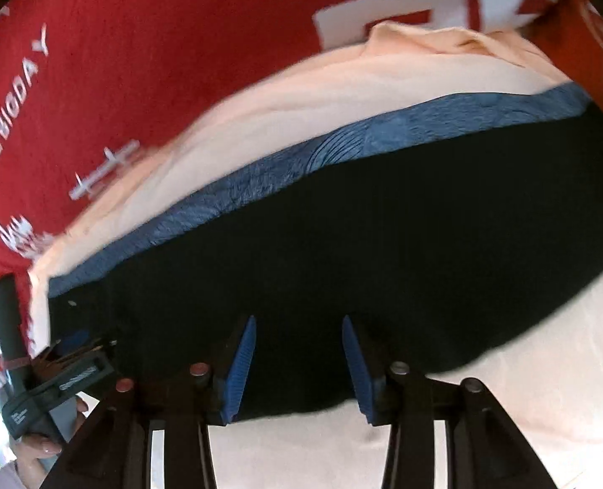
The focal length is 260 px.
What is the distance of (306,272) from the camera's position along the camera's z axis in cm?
15.5

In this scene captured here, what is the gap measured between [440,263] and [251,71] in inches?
8.44

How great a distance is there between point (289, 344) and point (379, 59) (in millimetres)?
238

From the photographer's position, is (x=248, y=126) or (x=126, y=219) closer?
(x=248, y=126)

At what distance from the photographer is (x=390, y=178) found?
0.150 m

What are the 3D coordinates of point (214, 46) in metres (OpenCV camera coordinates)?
(-0.071, -0.165, 0.156)

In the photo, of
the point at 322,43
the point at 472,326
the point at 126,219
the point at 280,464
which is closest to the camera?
the point at 472,326

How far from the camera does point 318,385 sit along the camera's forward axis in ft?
0.453

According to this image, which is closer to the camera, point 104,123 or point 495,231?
point 495,231

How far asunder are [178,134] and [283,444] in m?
0.312

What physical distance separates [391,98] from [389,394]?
0.663 feet

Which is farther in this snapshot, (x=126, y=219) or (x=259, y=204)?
(x=126, y=219)

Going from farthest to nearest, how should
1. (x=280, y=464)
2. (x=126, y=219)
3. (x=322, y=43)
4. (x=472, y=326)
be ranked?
1. (x=126, y=219)
2. (x=322, y=43)
3. (x=280, y=464)
4. (x=472, y=326)

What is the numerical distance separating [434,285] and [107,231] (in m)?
0.408

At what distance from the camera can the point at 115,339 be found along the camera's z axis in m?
0.183

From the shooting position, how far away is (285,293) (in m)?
0.157

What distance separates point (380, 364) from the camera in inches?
3.16

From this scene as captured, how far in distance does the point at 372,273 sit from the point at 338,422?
104 mm

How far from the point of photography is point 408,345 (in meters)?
0.122

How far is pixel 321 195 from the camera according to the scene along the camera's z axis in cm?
16.2

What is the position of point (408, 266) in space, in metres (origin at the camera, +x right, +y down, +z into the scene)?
(0.059, 0.012, 0.134)

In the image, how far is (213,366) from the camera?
8.2 cm

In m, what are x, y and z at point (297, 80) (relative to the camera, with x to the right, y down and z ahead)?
(-0.003, -0.146, 0.195)
